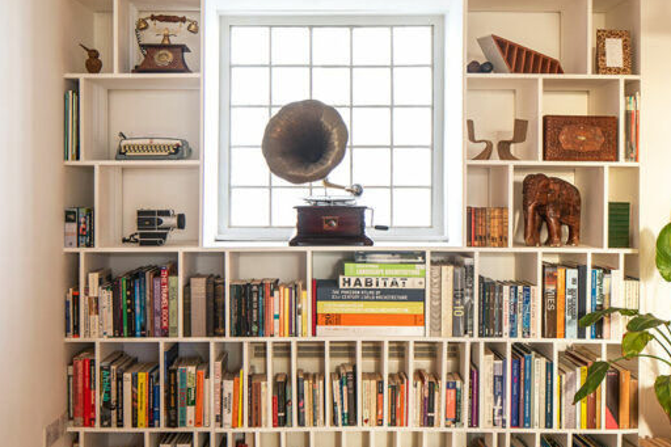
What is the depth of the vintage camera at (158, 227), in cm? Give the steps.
Opposite edges: (123, 241), (185, 214)
Real span ~ 30.8 cm
Apparent span = sqrt((185 - 123)**2 + (241 - 214)**2) = 68 px
Focal length ~ 620 px
Depth = focal length * real span / apparent span = 620 * 30.8 / 68 = 280.8 cm
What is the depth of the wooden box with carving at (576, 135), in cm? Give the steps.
Opposite edges: (542, 138), (618, 138)
Real span ~ 33.5 cm
Apparent span = 618 - 542 = 76 px
Depth = focal length * real span / apparent span = 620 * 33.5 / 76 = 273.3 cm
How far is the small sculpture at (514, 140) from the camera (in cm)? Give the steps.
Opposite edges: (519, 118), (504, 160)
Real span ~ 20.0 cm
Apparent span = sqrt((519 - 504)**2 + (160 - 118)**2) = 45 px
Depth = focal length * real span / apparent span = 620 * 20.0 / 45 = 275.6 cm
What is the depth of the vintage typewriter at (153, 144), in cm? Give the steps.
Opposite edges: (117, 146), (191, 152)
Real span ~ 33.6 cm
Apparent span = sqrt((191 - 117)**2 + (152 - 146)**2) = 74 px
Depth = focal length * real span / apparent span = 620 * 33.6 / 74 = 281.5 cm
